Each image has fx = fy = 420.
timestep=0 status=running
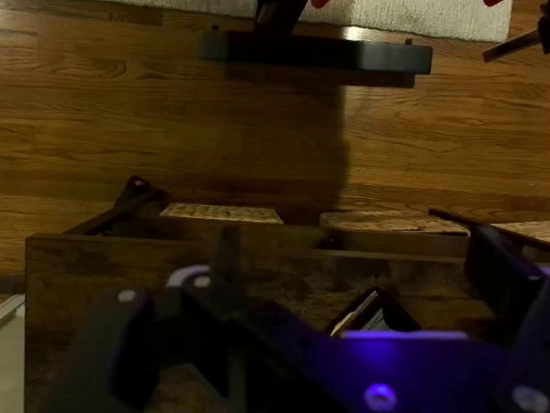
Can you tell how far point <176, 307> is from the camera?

0.11 metres

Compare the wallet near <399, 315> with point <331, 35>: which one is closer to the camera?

The wallet near <399, 315>

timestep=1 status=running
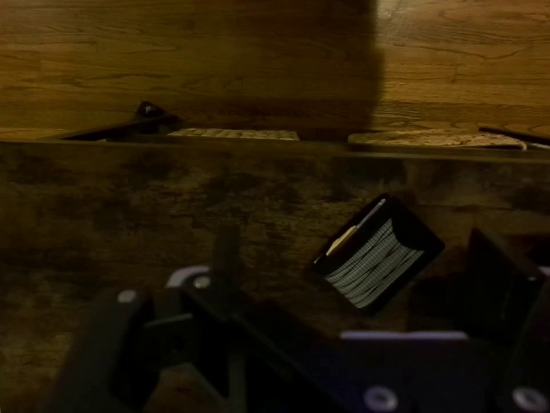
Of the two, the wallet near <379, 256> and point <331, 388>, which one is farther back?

The wallet near <379, 256>

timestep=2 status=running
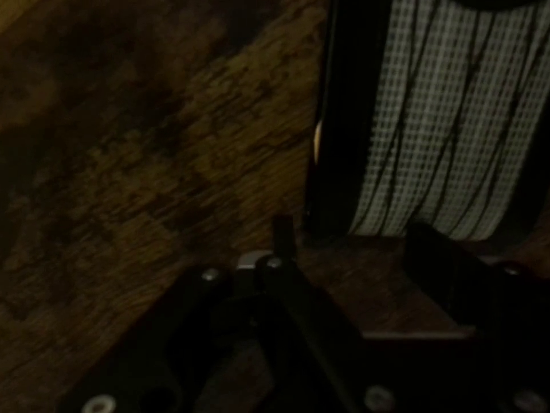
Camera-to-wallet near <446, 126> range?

0.15 metres

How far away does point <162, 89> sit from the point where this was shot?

0.15 metres

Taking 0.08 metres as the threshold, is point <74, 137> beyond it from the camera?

Yep

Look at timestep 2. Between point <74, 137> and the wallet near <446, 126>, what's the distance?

0.14 metres

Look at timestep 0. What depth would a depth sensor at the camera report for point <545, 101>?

1.36 metres

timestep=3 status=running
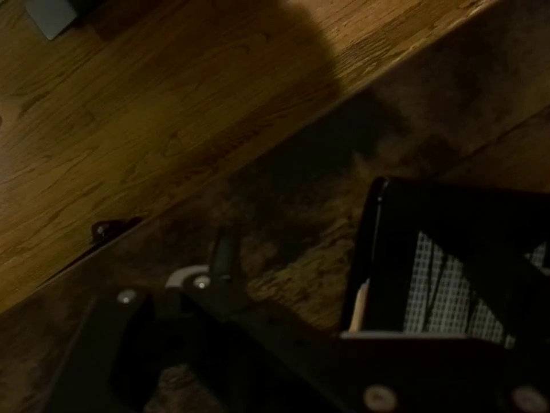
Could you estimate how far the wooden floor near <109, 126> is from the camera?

0.94 metres

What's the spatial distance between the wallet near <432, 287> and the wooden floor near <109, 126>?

0.91 metres

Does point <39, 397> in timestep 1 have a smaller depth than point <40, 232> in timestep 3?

Yep

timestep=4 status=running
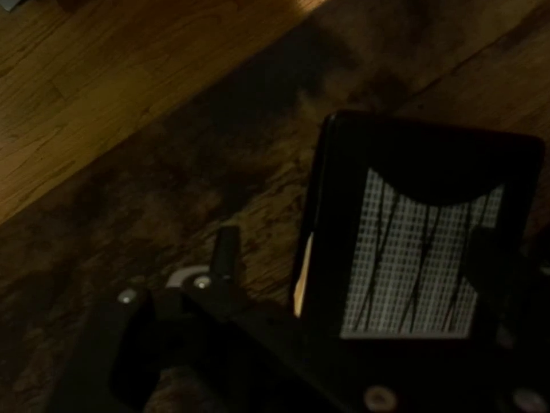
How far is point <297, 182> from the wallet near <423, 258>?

0.06 metres

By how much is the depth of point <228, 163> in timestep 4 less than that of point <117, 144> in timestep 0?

1.07 metres

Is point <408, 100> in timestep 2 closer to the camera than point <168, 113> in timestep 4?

Yep

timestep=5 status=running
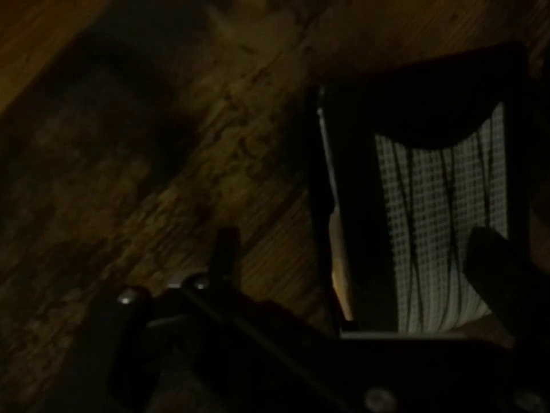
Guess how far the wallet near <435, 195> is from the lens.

0.15 metres

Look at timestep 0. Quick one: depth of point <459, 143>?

1.35 metres

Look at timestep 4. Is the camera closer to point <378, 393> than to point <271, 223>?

Yep

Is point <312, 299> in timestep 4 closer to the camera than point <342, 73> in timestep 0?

Yep

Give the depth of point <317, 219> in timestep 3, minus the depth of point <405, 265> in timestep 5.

0.04 metres

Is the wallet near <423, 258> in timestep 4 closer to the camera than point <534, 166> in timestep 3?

Yep

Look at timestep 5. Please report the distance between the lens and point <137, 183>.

0.15 metres

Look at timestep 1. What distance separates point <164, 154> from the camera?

0.44 metres

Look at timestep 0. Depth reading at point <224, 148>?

1.28 metres

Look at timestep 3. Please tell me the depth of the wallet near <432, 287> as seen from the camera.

0.17 metres

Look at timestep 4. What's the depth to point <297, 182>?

0.18 metres

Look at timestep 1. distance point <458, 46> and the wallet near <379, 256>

0.93 metres

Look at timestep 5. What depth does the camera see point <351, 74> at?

0.16 metres

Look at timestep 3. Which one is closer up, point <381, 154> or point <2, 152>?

Point <381, 154>

